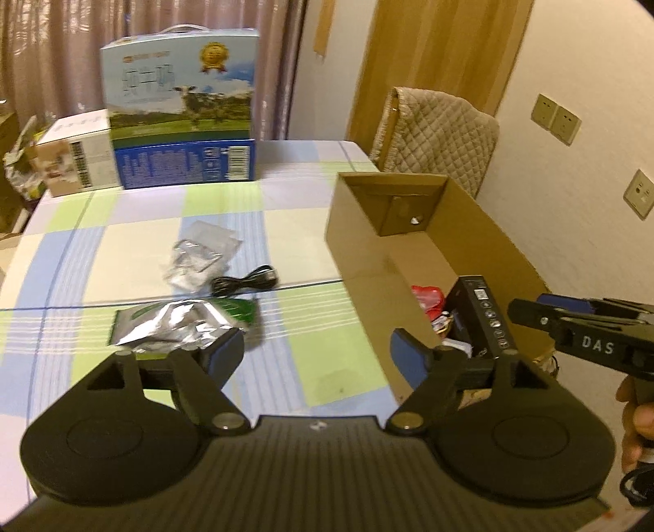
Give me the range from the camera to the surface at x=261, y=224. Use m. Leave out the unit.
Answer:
0.507
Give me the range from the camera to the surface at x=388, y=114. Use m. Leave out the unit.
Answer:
0.724
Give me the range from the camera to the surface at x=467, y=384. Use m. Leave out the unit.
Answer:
0.084
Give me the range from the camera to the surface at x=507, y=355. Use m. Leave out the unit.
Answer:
0.083
